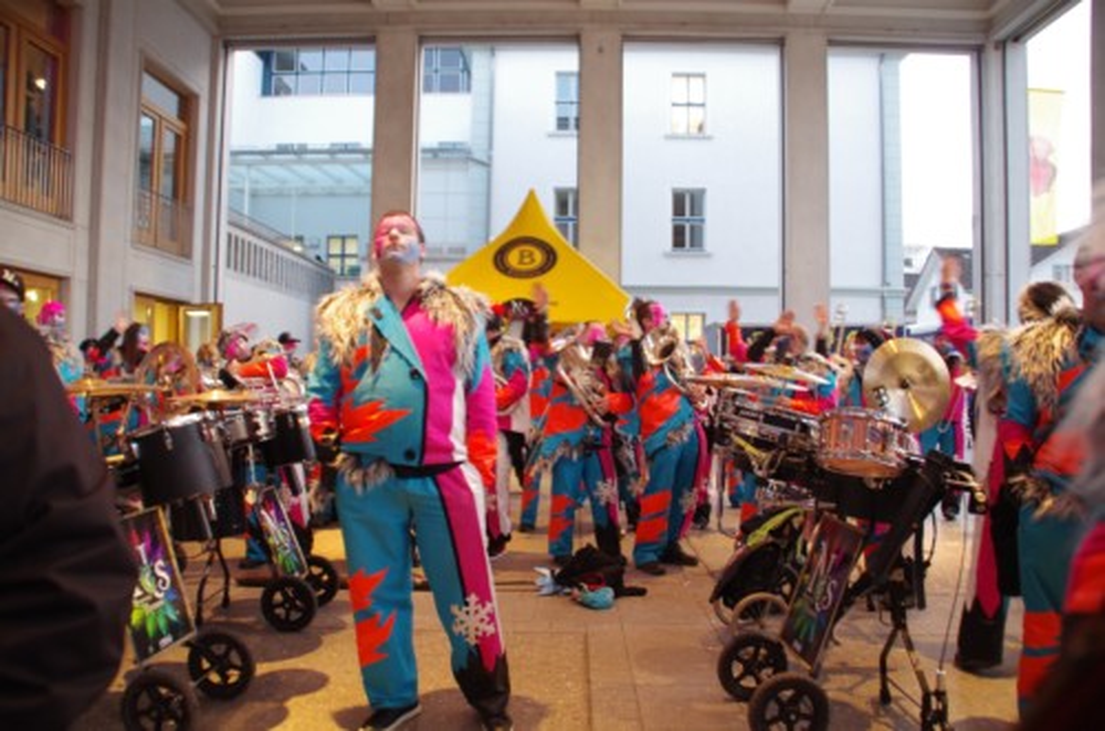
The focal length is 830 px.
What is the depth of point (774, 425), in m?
3.030
